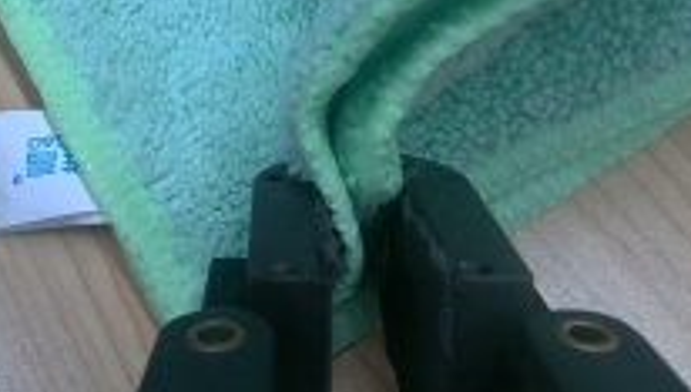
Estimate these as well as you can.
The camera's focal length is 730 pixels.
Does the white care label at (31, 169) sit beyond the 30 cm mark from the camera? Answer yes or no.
No
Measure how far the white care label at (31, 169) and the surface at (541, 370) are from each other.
Around 9.0 cm.
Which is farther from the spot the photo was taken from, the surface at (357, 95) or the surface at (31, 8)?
The surface at (31, 8) is more distant.
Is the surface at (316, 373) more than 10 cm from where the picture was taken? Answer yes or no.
No
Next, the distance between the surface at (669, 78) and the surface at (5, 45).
~11.1 cm
